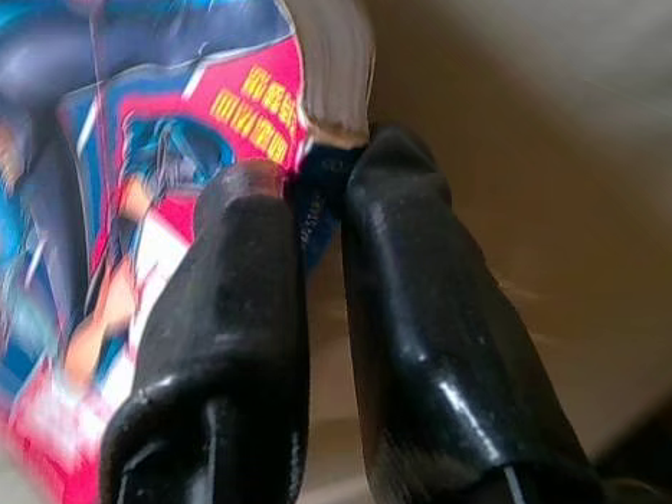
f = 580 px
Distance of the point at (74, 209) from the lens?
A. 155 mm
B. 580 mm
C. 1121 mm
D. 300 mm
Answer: A
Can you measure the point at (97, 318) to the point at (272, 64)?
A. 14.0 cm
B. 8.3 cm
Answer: B
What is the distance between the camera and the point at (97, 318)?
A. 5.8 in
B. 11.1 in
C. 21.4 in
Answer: A
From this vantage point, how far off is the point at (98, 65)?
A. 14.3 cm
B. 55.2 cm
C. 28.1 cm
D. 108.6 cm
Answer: A
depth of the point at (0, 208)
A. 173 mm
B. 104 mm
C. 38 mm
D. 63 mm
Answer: A
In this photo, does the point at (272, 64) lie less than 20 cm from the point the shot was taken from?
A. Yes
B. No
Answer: A
